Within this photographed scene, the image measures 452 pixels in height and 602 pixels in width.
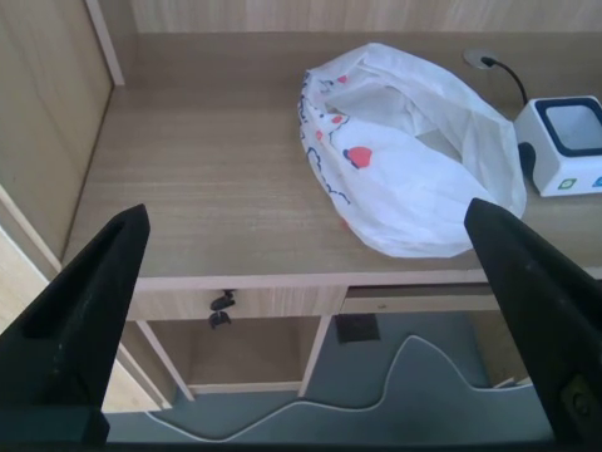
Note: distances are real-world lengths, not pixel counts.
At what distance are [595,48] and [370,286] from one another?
2.043 ft

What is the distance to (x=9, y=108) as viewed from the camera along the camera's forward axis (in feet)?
1.116

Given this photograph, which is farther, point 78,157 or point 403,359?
point 403,359

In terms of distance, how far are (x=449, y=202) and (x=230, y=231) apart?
0.234 metres

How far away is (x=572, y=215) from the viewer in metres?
0.528

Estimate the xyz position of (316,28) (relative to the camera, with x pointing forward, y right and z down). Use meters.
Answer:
(0.710, 0.026, -0.338)

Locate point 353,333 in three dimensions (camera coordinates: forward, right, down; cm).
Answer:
(114.3, 14.3, 30.0)

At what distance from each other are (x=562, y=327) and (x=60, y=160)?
0.477 metres

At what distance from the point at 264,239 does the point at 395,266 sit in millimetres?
148

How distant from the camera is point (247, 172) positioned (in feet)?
1.708

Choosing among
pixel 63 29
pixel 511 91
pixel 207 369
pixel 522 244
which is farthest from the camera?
pixel 207 369

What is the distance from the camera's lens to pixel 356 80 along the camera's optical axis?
0.585m

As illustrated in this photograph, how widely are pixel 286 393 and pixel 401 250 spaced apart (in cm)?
73.7

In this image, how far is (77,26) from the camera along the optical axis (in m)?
0.475

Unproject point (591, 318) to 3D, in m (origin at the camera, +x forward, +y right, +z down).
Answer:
(0.091, 0.061, 0.020)

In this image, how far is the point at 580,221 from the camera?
522 millimetres

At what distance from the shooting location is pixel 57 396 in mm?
70

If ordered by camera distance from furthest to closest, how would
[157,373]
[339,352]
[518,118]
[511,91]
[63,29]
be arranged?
[339,352]
[157,373]
[511,91]
[518,118]
[63,29]

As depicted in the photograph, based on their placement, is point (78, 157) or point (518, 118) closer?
point (78, 157)

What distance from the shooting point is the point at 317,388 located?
105.7cm

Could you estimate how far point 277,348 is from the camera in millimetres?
975

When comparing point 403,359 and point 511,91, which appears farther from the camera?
point 403,359

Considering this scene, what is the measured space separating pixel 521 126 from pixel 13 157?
1.924 ft
